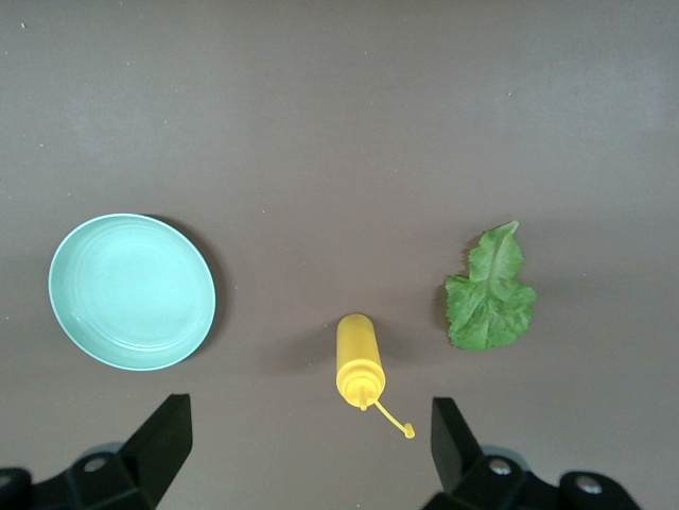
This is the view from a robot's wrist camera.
> Moving a pointer leftward across the image, is the yellow squeeze bottle at (362, 379) reached after the green lettuce leaf?
Yes.
> Answer false or true: the green lettuce leaf is to the right of the yellow squeeze bottle at (362, 379).
True.
